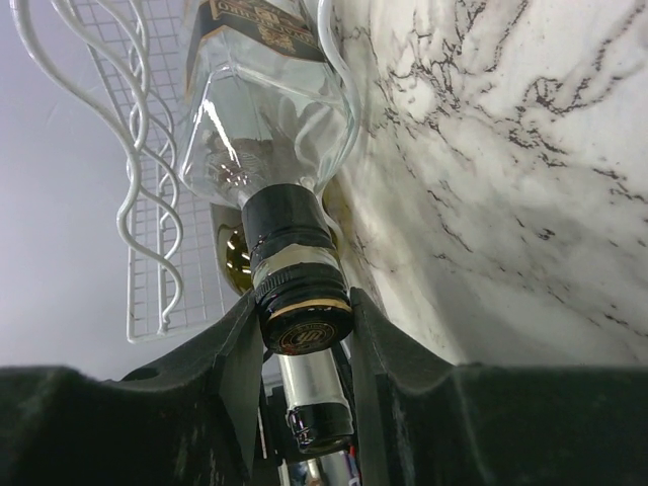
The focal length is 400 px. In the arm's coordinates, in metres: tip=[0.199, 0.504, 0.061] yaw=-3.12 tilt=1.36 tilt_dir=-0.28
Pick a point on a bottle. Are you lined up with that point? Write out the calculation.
Bottle: at (264, 136)
Where the gripper would land if lowered straight down: (420, 280)
Gap right in the image ≈ -0.044 m
Gap up in the image ≈ 0.049 m
Image right, in the arm's axes = (cos(yaw), sin(yaw)) = (cos(-3.12), sin(-3.12)) = (-1.000, -0.022)
Image up, in the arm's axes = (-sin(yaw), cos(yaw)) = (0.022, -1.000)
Move = gap right * image right + gap up * image up = -0.044 * (-1.000, -0.022) + 0.049 * (0.022, -1.000) = (0.045, -0.048) m
New position = tip + move = (0.199, 0.504) + (0.045, -0.048) = (0.244, 0.456) m
Length of the move = sqrt(0.045^2 + (-0.048)^2) = 0.066 m
Lined up (within 0.02 m)? 0.066 >= 0.02, so no
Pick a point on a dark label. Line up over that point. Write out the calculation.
Dark label: at (257, 19)
Where the gripper would land if lowered straight down: (420, 280)
Gap right in the image ≈ -0.087 m
Gap up in the image ≈ 0.088 m
Image right, in the arm's axes = (cos(yaw), sin(yaw)) = (cos(-3.12), sin(-3.12)) = (-1.000, -0.022)
Image up, in the arm's axes = (-sin(yaw), cos(yaw)) = (0.022, -1.000)
Move = gap right * image right + gap up * image up = -0.087 * (-1.000, -0.022) + 0.088 * (0.022, -1.000) = (0.089, -0.086) m
New position = tip + move = (0.199, 0.504) + (0.089, -0.086) = (0.288, 0.418) m
Length of the move = sqrt(0.089^2 + (-0.086)^2) = 0.124 m
Lined up before moving (within 0.02 m)? 0.124 >= 0.02, so no
